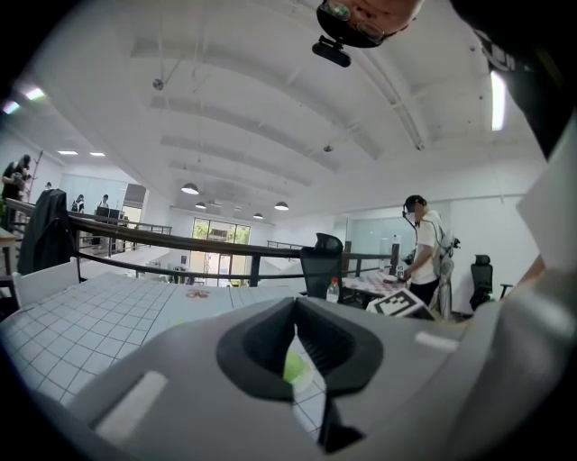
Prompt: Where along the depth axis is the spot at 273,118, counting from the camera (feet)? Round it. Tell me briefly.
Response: Maybe 8 feet.

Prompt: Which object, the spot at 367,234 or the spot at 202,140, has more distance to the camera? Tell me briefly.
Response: The spot at 367,234 lies farther out.

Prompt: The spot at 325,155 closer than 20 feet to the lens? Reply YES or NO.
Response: YES

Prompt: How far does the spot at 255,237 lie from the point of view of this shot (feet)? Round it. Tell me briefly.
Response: Approximately 19 feet.

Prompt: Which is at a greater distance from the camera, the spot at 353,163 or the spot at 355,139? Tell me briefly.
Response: The spot at 353,163 is deeper.

